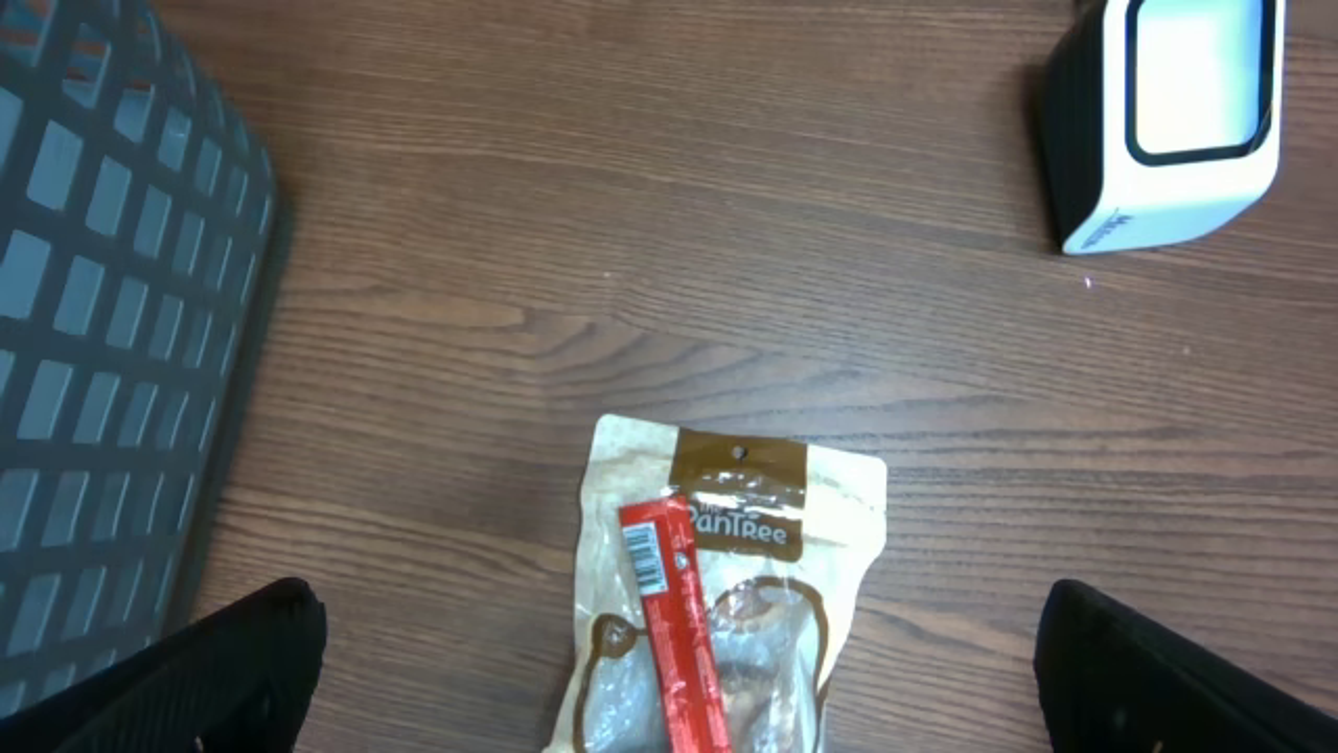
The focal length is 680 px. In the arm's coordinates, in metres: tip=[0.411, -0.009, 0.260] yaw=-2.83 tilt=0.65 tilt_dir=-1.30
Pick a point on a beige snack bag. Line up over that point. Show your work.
Beige snack bag: pixel (787, 498)
Where the gripper would land: (653, 545)
Gap right in the picture ≈ 0.068 m
Gap up in the picture ≈ 0.022 m
Picture right, in the arm's axes = (cos(yaw), sin(yaw)) = (cos(-2.83), sin(-2.83)) = (-0.952, -0.307)
Picture up, in the arm's axes = (-sin(yaw), cos(yaw)) = (0.307, -0.952)
Move = gap right × picture right + gap up × picture up = 0.068 × (-0.952, -0.307) + 0.022 × (0.307, -0.952) = (-0.058, -0.042) m
New position = tip + move = (0.411, -0.009) + (-0.058, -0.042) = (0.353, -0.051) m
Length of the move = √((-0.058)² + (-0.042)²) = 0.072 m
Lined up already (within 0.02 m)? 0.072 ≥ 0.02, so no
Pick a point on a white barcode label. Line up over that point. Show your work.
White barcode label: pixel (638, 534)
Where the gripper would land: (653, 545)
Gap right in the picture ≈ -0.007 m
Gap up in the picture ≈ 0.004 m
Picture right, in the arm's axes = (cos(yaw), sin(yaw)) = (cos(-2.83), sin(-2.83)) = (-0.952, -0.307)
Picture up, in the arm's axes = (-sin(yaw), cos(yaw)) = (0.307, -0.952)
Move = gap right × picture right + gap up × picture up = -0.007 × (-0.952, -0.307) + 0.004 × (0.307, -0.952) = (0.008, -0.002) m
New position = tip + move = (0.411, -0.009) + (0.008, -0.002) = (0.419, -0.011) m
Length of the move = √(0.008² + (-0.002)²) = 0.008 m
Lined up already (within 0.02 m)? 0.008 < 0.02, so yes
